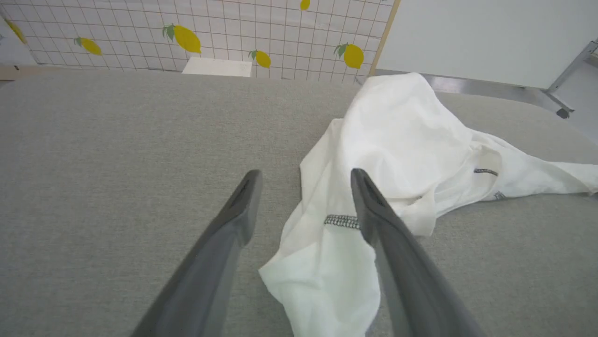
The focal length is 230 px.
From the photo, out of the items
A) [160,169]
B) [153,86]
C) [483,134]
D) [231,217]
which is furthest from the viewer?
[153,86]

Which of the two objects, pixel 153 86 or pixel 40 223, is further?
pixel 153 86

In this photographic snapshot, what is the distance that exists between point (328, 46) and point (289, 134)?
66.1 centimetres

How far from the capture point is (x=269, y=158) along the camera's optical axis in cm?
25.7

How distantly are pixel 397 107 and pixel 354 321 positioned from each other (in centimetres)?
20.0

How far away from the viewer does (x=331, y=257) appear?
0.158 metres

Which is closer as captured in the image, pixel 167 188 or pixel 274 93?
pixel 167 188

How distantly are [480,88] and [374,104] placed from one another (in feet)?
4.487

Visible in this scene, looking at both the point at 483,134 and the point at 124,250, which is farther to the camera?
the point at 483,134

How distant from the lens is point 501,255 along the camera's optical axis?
0.214 metres

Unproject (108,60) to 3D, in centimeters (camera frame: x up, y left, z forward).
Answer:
(36.5, 69.0, 81.1)

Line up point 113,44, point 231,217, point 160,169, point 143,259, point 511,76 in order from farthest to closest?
point 511,76
point 113,44
point 160,169
point 143,259
point 231,217

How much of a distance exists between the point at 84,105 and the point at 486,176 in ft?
1.616

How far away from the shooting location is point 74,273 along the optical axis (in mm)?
166

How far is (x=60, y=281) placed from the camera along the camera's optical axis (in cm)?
16.2

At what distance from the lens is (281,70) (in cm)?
88.1

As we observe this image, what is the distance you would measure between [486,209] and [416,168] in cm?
10.6

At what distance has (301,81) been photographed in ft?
1.311

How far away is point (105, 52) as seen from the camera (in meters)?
0.786

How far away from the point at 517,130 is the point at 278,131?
0.404 m

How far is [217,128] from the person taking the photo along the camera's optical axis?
281mm

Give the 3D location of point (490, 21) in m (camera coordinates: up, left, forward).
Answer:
(0.591, -0.826, 0.928)

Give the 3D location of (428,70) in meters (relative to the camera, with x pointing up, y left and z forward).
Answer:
(0.436, -0.636, 1.089)
